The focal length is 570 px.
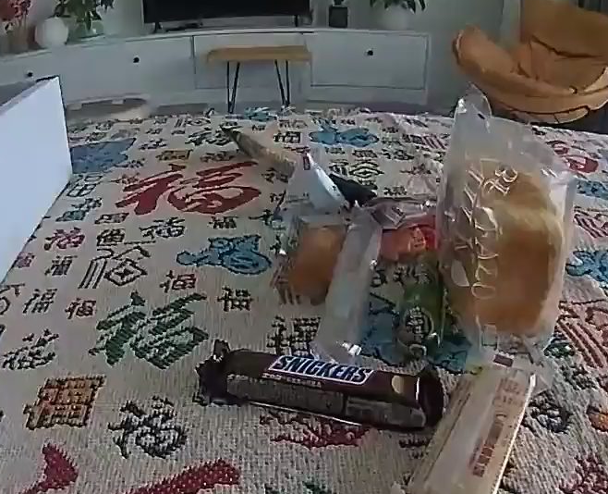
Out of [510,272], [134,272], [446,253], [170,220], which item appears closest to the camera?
[510,272]

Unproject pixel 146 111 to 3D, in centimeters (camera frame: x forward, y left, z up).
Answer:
(266.7, 75.6, 68.1)

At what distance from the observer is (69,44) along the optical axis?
9.013ft

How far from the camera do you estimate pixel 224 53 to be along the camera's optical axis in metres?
2.652

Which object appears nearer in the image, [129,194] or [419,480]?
[419,480]

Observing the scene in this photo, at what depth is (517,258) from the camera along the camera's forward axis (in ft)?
0.806

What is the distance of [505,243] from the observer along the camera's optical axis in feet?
0.799

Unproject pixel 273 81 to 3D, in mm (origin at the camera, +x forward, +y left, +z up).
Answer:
(2813, 152, 843)

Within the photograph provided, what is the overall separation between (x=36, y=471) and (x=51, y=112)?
33.5 cm

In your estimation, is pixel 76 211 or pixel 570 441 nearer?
pixel 570 441

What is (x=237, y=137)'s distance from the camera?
0.533 metres

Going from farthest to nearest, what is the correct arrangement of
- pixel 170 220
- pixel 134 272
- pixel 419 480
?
pixel 170 220, pixel 134 272, pixel 419 480

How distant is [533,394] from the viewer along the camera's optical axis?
0.251m

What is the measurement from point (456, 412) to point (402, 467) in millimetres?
32

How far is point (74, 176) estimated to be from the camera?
52.0 centimetres

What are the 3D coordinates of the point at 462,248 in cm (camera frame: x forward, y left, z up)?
(26.1, -7.4, 0.1)

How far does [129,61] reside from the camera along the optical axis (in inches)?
108.52

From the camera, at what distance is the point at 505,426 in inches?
8.38

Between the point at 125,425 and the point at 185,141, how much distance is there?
0.424 metres

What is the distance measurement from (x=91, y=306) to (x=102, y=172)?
24.7 cm

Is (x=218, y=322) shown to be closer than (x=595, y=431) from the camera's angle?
No

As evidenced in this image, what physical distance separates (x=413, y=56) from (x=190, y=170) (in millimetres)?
2554

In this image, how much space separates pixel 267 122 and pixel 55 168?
27.6cm
